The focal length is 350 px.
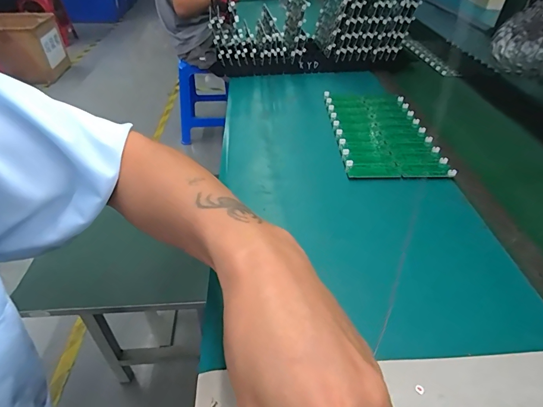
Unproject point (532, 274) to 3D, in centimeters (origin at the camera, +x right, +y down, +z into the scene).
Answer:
(25.6, 7.0, 33.8)

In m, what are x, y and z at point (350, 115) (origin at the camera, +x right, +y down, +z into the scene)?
(0.133, -0.148, 0.582)

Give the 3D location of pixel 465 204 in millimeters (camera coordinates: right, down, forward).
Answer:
(227, 1, 405)

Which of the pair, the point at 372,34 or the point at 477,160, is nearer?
the point at 477,160

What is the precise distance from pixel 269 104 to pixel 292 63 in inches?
5.65

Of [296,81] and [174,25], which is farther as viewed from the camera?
[174,25]

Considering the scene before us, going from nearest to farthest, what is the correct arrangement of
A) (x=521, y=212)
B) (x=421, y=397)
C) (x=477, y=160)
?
(x=421, y=397) < (x=521, y=212) < (x=477, y=160)

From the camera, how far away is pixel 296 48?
700mm

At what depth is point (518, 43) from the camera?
54.5cm

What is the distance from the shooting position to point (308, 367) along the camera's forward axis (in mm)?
157

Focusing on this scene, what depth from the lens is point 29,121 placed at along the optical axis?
251 mm

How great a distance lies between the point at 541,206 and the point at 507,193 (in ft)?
0.125

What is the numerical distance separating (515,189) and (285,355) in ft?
1.415

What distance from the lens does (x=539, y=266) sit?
34.6 cm

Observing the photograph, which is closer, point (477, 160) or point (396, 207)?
point (396, 207)

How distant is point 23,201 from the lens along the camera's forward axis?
0.257m

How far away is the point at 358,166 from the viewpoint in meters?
0.459

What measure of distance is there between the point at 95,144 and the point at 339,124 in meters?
0.375

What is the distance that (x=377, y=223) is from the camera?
1.427ft

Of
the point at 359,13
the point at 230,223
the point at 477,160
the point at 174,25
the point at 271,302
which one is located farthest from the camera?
the point at 174,25

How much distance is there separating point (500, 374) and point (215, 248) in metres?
0.233

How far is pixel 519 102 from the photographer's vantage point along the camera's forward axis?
706 mm

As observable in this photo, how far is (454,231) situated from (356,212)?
0.376ft
